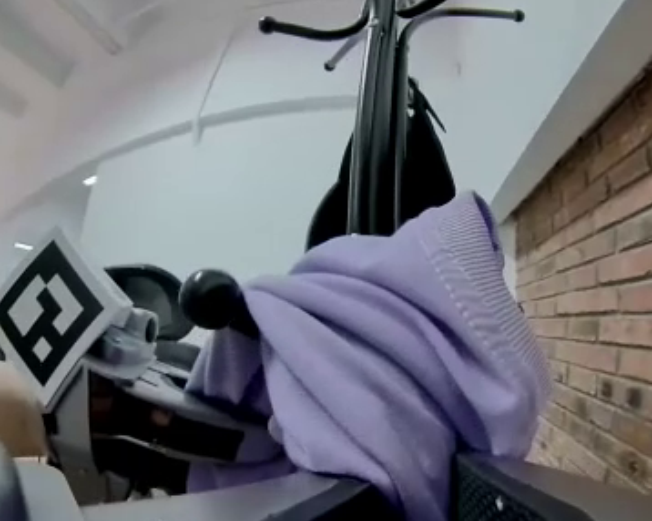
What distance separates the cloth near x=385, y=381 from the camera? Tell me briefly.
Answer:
8.8 cm or so.
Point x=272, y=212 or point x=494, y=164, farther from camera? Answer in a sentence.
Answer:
Point x=272, y=212 is the farther one.
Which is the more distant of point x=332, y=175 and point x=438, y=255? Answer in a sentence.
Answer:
Point x=332, y=175 is more distant.
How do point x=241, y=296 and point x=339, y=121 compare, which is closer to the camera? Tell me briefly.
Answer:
Point x=241, y=296, it seems.
